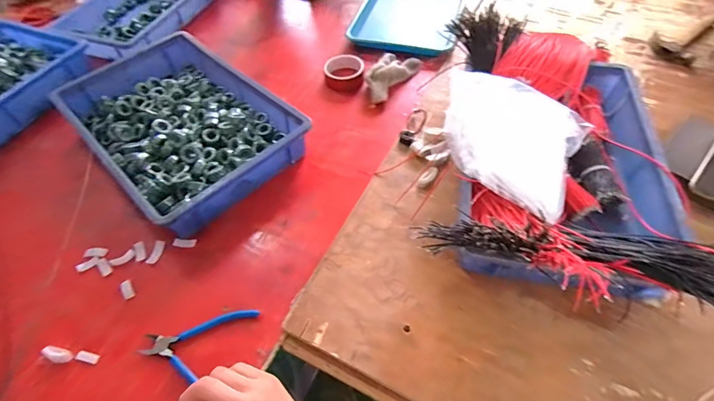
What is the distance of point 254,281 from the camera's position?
55.8 centimetres

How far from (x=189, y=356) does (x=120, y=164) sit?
337mm

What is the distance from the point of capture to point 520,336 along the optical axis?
49.0cm

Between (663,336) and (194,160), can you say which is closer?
(663,336)

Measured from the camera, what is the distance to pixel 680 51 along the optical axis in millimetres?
795

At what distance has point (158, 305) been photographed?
53.4cm

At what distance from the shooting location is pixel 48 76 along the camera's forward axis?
30.02 inches

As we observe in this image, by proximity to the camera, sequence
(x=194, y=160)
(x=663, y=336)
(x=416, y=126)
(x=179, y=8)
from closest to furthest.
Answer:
1. (x=663, y=336)
2. (x=194, y=160)
3. (x=416, y=126)
4. (x=179, y=8)

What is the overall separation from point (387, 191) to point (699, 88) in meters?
0.679

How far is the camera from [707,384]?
0.448 m

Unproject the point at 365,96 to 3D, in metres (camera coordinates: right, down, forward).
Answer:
(0.017, -0.213, 0.778)

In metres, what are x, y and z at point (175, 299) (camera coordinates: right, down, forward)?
(-0.258, 0.141, 0.539)

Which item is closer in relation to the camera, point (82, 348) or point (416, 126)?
point (82, 348)

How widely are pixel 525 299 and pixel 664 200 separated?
0.240 meters

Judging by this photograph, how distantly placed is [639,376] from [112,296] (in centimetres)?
69.6

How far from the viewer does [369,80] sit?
0.764 meters

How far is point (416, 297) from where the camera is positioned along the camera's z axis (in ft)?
1.706

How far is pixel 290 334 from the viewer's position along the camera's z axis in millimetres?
505

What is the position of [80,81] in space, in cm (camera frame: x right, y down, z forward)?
(-52.0, -22.4, 71.4)

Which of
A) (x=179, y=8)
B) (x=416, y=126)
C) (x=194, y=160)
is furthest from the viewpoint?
(x=179, y=8)

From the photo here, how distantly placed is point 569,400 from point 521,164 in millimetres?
306

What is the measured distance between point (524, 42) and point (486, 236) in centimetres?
44.3

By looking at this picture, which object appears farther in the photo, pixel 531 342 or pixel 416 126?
pixel 416 126
